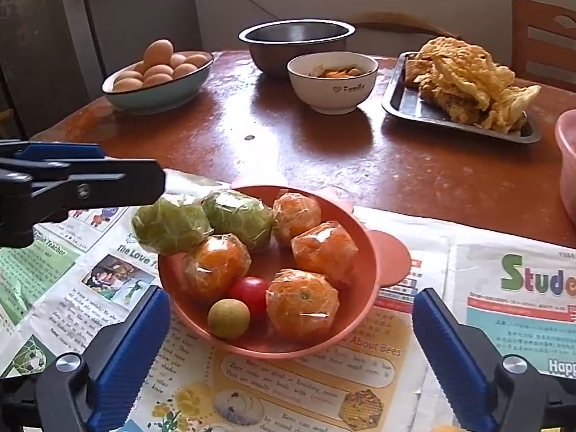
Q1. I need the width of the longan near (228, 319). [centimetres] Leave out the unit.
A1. 2.4

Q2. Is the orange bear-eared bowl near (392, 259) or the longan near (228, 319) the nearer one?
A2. longan

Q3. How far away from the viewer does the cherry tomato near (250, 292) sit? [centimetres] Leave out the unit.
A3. 20.1

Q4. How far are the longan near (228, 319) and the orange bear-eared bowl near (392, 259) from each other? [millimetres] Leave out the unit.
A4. 108

